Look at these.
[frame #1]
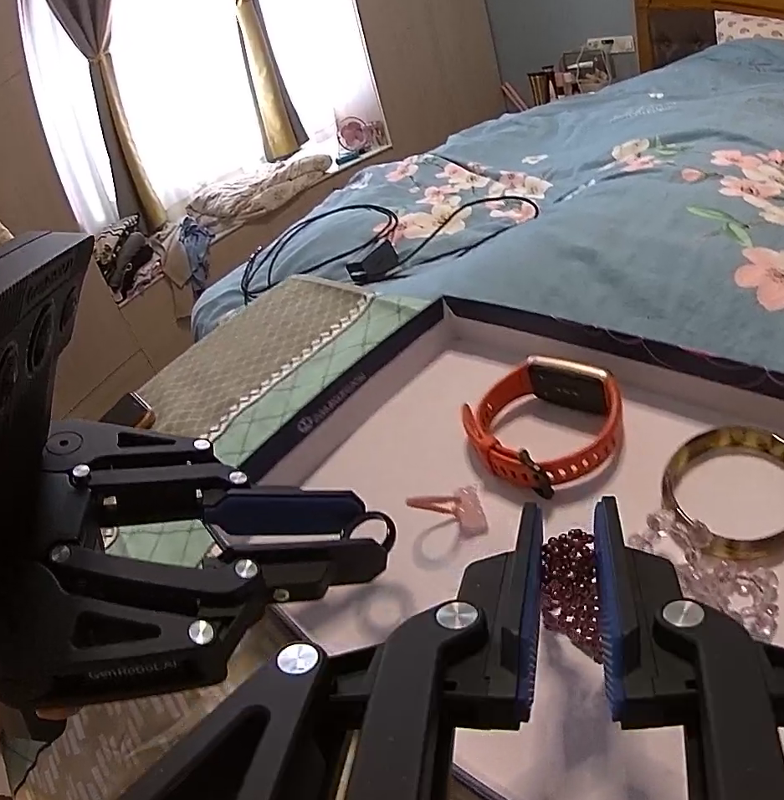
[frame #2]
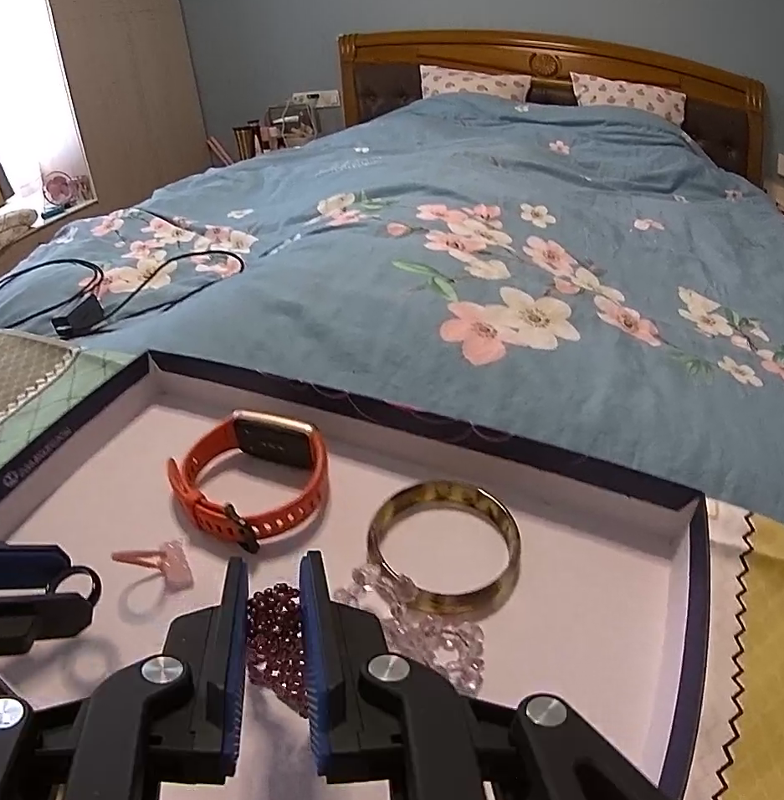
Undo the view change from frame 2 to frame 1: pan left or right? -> right
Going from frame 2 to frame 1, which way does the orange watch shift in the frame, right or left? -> right
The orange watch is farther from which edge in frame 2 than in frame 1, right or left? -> right
